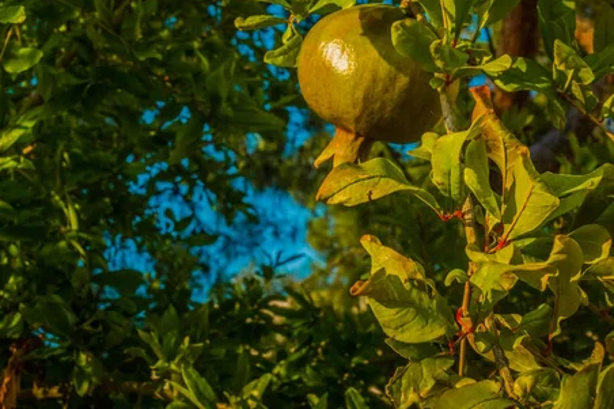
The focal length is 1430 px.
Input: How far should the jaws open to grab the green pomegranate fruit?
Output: approximately 7.3 centimeters
